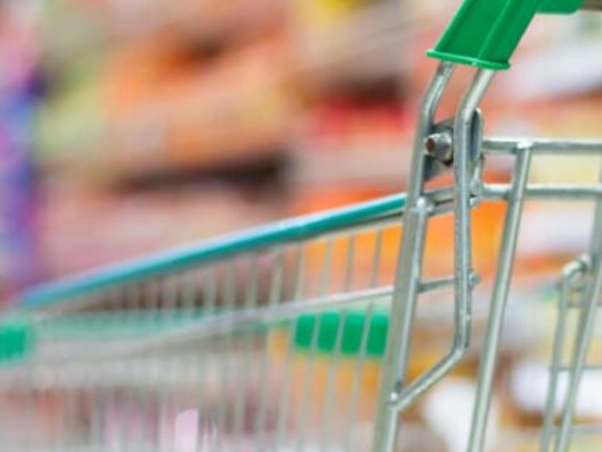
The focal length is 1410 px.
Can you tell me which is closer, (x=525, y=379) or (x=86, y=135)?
(x=525, y=379)

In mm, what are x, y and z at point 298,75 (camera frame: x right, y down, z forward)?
(-6, -430, 4067)

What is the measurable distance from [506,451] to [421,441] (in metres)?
0.29

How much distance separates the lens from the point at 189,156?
475cm

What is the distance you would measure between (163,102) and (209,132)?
0.46 metres

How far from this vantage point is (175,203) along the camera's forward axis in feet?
16.3

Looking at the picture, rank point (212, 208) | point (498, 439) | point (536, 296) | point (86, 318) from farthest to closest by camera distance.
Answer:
point (212, 208), point (498, 439), point (86, 318), point (536, 296)

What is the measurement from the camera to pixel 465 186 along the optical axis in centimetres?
81

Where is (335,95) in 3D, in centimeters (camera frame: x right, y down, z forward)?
(10, -38, 409)

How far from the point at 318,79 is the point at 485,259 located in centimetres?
128

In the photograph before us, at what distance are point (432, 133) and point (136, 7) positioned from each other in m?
4.35

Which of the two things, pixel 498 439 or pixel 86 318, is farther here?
pixel 498 439

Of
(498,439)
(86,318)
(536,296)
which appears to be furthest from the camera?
(498,439)

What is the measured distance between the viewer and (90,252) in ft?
18.1

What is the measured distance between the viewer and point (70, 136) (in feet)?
18.8

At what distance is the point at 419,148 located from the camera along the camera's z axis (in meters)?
0.83

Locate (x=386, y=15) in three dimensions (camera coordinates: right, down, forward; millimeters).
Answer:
(218, -532, 3579)

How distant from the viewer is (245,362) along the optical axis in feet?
3.77

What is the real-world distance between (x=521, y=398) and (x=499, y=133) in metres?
0.73

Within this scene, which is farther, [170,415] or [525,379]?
[525,379]

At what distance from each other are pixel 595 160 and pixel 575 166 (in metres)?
0.07

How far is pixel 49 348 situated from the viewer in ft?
5.24

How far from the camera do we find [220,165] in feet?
16.9
